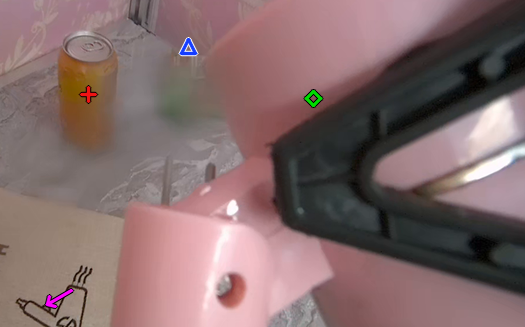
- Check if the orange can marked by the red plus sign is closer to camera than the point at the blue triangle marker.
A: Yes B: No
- A
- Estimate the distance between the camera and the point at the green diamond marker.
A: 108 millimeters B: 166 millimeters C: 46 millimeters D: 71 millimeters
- D
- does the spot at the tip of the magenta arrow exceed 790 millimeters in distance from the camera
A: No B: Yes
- A
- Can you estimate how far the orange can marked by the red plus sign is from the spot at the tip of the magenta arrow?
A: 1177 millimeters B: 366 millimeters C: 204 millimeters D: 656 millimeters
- C
